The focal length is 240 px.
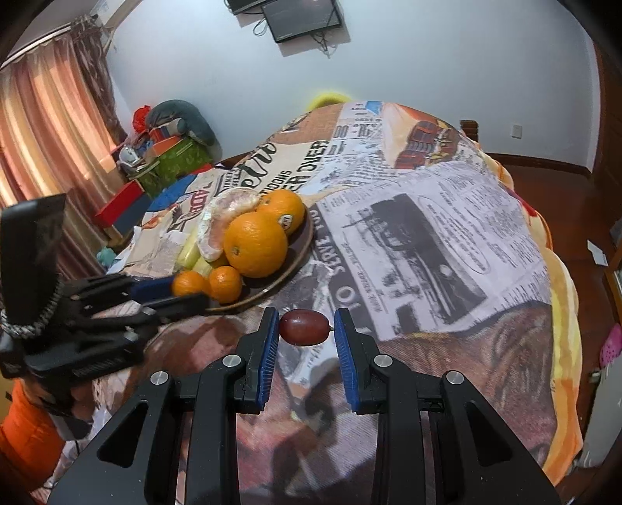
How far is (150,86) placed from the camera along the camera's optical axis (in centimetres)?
126.0

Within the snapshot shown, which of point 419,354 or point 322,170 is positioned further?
point 322,170

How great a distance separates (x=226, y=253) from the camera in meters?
0.233

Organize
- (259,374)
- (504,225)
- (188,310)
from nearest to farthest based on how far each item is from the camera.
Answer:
(259,374), (188,310), (504,225)

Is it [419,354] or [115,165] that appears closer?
[419,354]

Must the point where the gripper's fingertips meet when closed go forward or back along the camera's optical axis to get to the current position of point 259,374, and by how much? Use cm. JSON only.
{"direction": "back", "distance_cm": 5.5}

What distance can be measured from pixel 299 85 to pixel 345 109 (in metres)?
0.904

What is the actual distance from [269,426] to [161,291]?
13.2cm

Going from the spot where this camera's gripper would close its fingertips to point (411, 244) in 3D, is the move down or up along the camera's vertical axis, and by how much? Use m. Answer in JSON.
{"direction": "up", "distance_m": 0.050}

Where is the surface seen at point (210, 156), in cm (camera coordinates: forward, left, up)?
(169.5, 74.0, 80.5)

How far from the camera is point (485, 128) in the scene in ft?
3.360

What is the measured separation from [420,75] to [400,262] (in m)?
1.385

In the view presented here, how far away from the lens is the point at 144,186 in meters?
1.485

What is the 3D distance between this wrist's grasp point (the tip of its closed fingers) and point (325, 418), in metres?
0.072

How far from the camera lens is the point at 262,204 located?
0.271 meters

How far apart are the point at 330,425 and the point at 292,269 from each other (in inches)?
5.78

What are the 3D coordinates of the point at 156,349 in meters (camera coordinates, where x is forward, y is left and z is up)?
(0.214, 0.161, -0.100)

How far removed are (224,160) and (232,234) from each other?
0.979 m

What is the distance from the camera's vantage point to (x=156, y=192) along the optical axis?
1.513m

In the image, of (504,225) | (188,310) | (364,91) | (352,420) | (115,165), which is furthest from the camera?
(115,165)

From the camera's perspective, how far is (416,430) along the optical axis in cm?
4.6

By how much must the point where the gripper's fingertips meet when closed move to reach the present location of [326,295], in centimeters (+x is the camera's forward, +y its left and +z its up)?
(7.8, -1.8, 0.4)

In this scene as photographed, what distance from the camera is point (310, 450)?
11.8 cm

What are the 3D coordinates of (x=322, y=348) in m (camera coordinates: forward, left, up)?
(0.174, -0.014, -0.069)

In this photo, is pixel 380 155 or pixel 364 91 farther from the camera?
pixel 364 91

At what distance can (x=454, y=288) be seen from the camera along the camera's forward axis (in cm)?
18.9

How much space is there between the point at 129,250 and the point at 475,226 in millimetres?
1061
